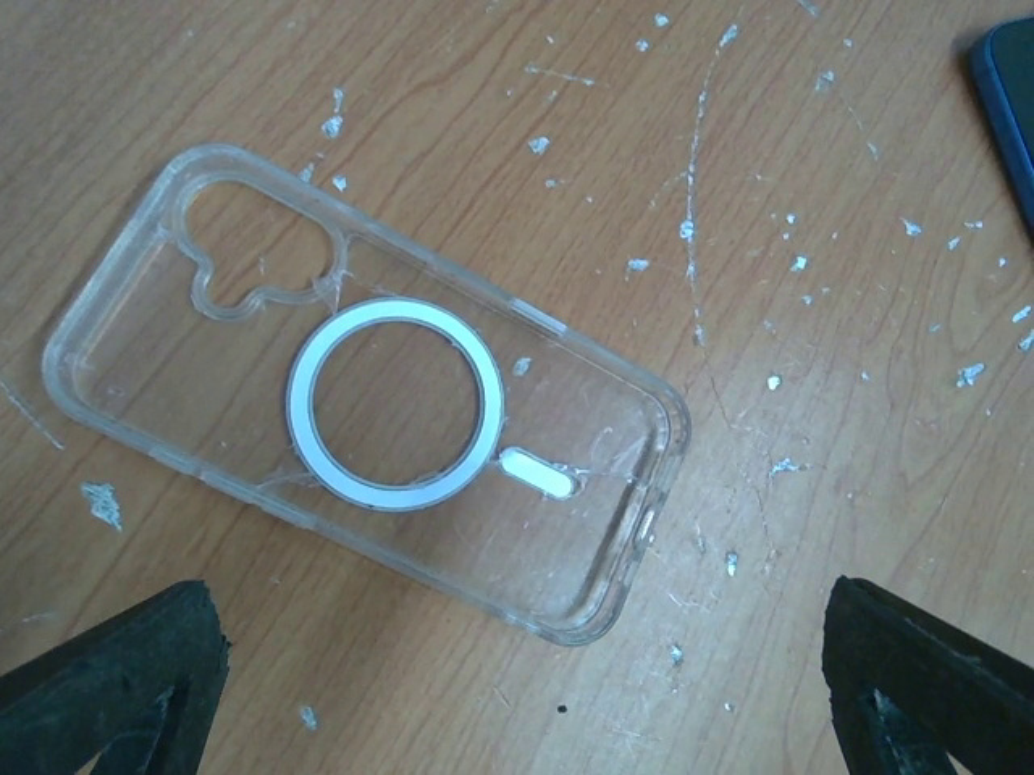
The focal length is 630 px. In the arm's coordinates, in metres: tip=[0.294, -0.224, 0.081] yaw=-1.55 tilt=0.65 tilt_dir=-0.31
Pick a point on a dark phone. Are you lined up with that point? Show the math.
Dark phone: pixel (1004, 55)
Where the gripper would land, going straight down: (455, 570)
Error right in the image ≈ 0.194 m
Error up in the image ≈ 0.174 m
Image right, in the arm's axes = (cos(yaw), sin(yaw)) = (cos(-1.55), sin(-1.55)) = (0.021, -1.000)
Image up, in the arm's axes = (-sin(yaw), cos(yaw)) = (1.000, 0.021)
Move = error right × image right + error up × image up = 0.194 × (0.021, -1.000) + 0.174 × (1.000, 0.021) = (0.178, -0.190) m
Goal = tip + move = (0.294, -0.224) + (0.178, -0.190) = (0.472, -0.414) m
Length of the move = √(0.178² + (-0.190)²) = 0.260 m
Lined up (within 0.02 m)? 0.260 ≥ 0.02, so no
